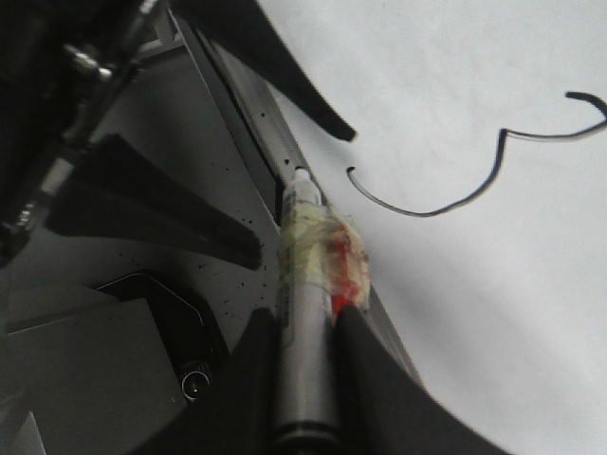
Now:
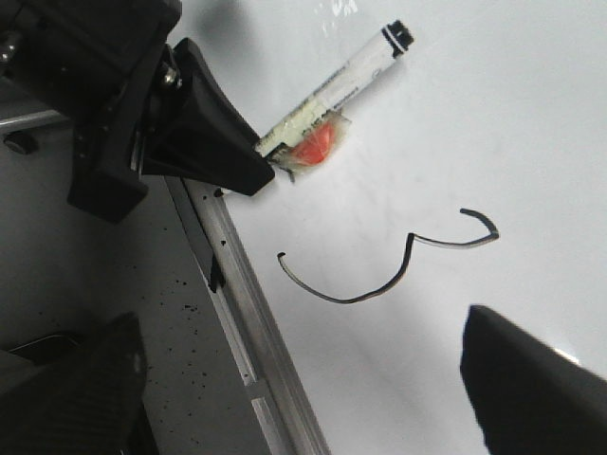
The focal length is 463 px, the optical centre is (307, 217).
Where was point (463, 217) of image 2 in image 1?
[570, 103]
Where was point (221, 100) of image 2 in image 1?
moved
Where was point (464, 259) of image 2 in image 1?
[572, 152]
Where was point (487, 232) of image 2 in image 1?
[602, 118]
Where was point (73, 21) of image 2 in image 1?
moved
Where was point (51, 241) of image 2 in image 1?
hidden
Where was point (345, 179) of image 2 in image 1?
[420, 74]
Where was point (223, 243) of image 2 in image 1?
[286, 162]
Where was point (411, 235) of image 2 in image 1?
[503, 131]
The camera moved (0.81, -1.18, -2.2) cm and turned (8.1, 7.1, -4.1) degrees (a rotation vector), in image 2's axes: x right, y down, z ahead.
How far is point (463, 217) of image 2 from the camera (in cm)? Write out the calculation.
In image 1: (570, 103)
Lens distortion: small
With the camera's turn undone = (570, 103) rotated by (-8.1, -7.1, 4.1) degrees = (499, 191)
Disparity in x = 499 - 463 = 36 px
Pixels from centre = 499 - 307 = 192 px
Depth = (focal length * move right - pixels from centre * move ahead) / disparity = (463 * 0.81 - 192 * (-2.2)) / 36 = (375.03 - (-422.4)) / 36 = 797.43 / 36 = 22.2 cm
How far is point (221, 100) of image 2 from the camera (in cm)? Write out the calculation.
In image 1: it moved, so can't triangulate
Depth ~ 22.4 cm
